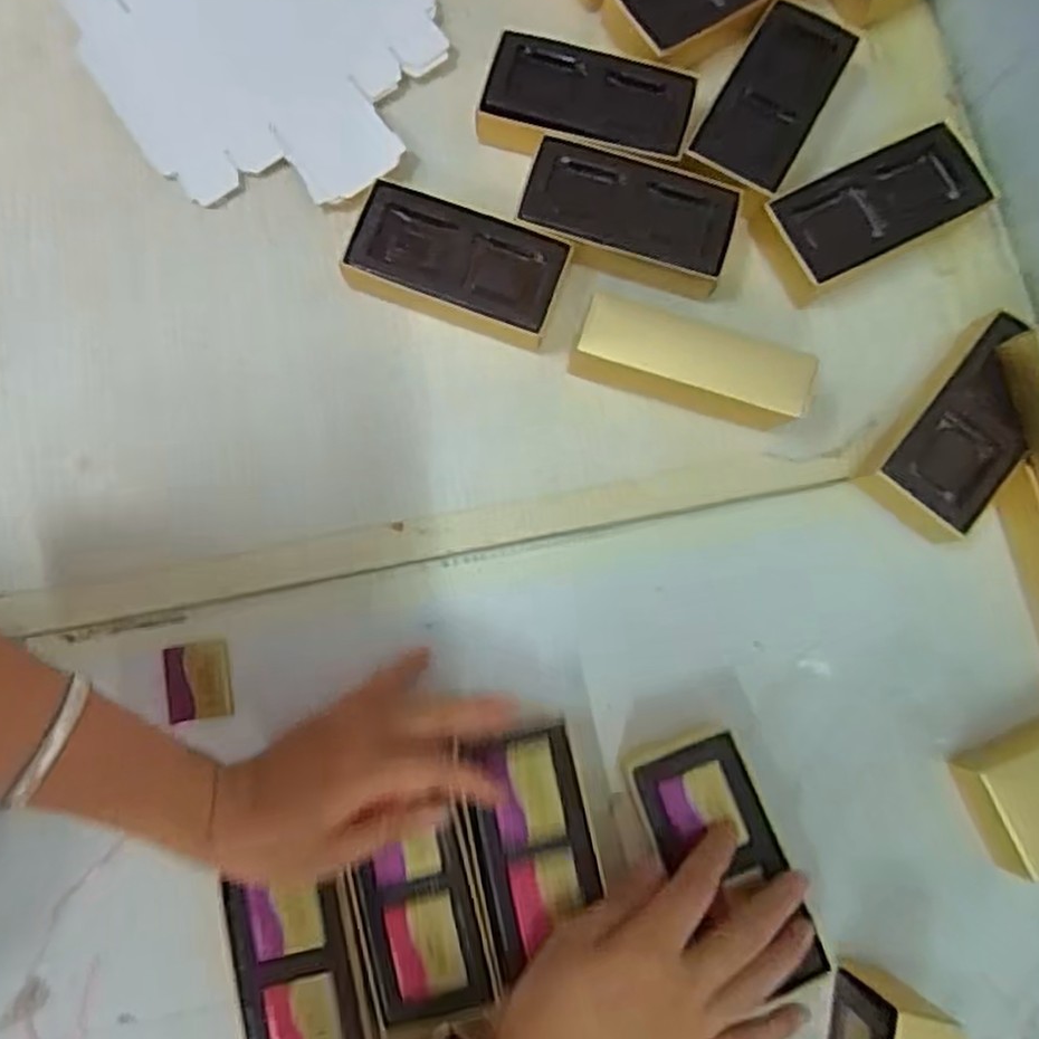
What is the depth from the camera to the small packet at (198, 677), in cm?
42.3
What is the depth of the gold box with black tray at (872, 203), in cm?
44.9
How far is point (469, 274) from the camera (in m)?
0.43
